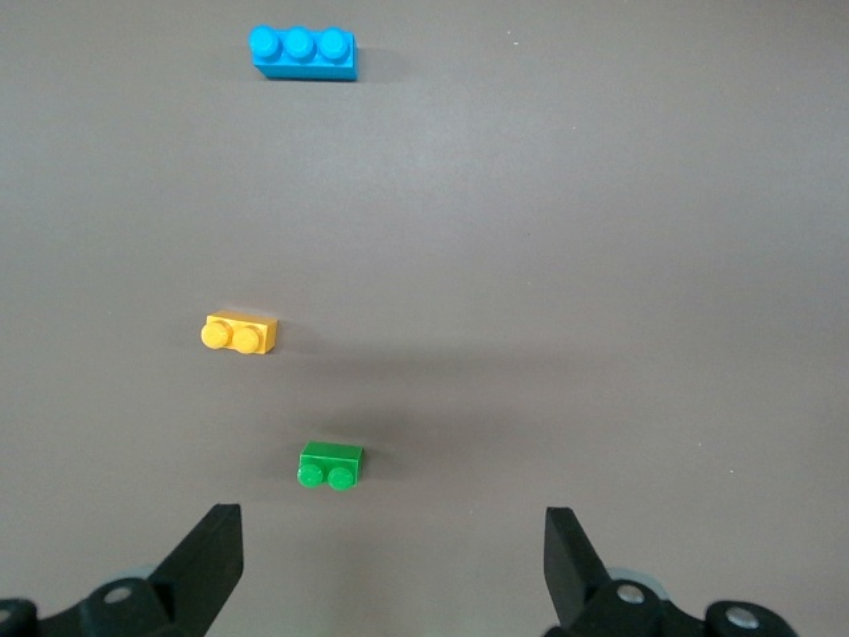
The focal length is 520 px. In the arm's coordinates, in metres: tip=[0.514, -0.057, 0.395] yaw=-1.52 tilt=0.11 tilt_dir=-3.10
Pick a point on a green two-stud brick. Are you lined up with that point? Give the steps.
Green two-stud brick: at (332, 463)
Going straight down, the gripper lands at: (419, 309)
Offset right in the picture ~ -0.096 m
Offset up in the picture ~ -0.155 m
Picture right, in the arm's axes = (cos(yaw), sin(yaw)) = (cos(-1.52), sin(-1.52)) = (0.051, -0.999)
Picture up, in the arm's axes = (-sin(yaw), cos(yaw)) = (0.999, 0.051)
Move = offset right * picture right + offset up * picture up = -0.096 * (0.051, -0.999) + (-0.155) * (0.999, 0.051) = (-0.160, 0.088) m
New position = tip + move = (0.514, -0.057) + (-0.160, 0.088) = (0.354, 0.031) m
Distance to move = sqrt((-0.160)**2 + 0.088**2) = 0.183 m
Lined up (within 0.02 m)? 0.183 >= 0.02, so no
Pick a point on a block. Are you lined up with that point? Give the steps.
Block: at (293, 53)
Going straight down, the gripper lands at: (419, 309)
Offset right in the picture ~ -0.108 m
Offset up in the picture ~ 0.247 m
Picture right, in the arm's axes = (cos(yaw), sin(yaw)) = (cos(-1.52), sin(-1.52)) = (0.051, -0.999)
Picture up, in the arm's axes = (-sin(yaw), cos(yaw)) = (0.999, 0.051)
Move = offset right * picture right + offset up * picture up = -0.108 * (0.051, -0.999) + 0.247 * (0.999, 0.051) = (0.241, 0.120) m
New position = tip + move = (0.514, -0.057) + (0.241, 0.120) = (0.755, 0.063) m
Distance to move = sqrt(0.241**2 + 0.120**2) = 0.269 m
Lined up (within 0.02 m)? 0.269 >= 0.02, so no
